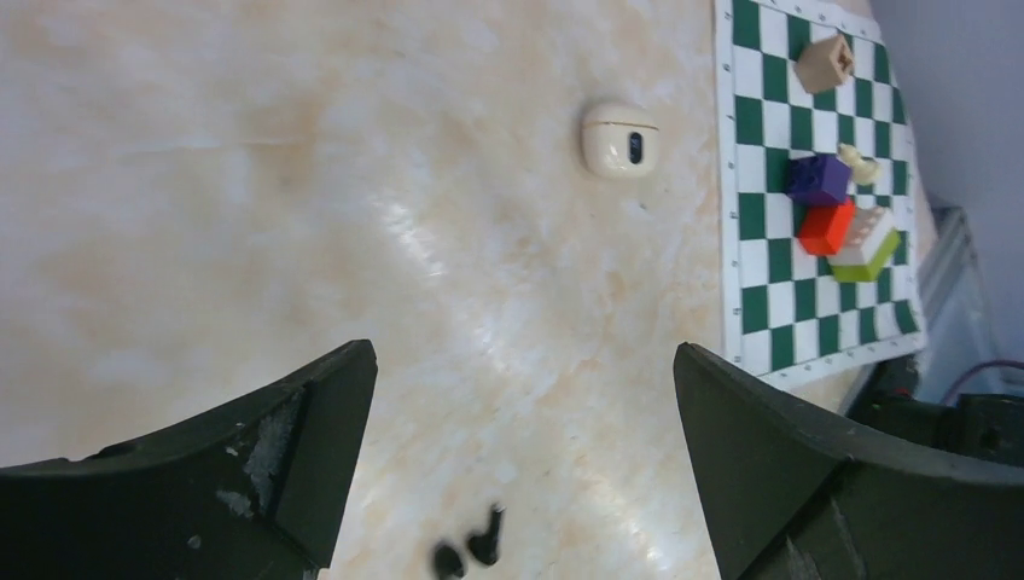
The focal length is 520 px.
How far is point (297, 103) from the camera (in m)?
0.236
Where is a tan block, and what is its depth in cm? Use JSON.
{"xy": [822, 65], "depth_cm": 42.5}
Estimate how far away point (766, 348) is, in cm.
43.0
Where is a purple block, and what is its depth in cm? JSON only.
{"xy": [819, 174], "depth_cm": 41.4}
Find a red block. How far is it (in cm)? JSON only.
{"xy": [826, 222], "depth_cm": 43.5}
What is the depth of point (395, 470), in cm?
26.6
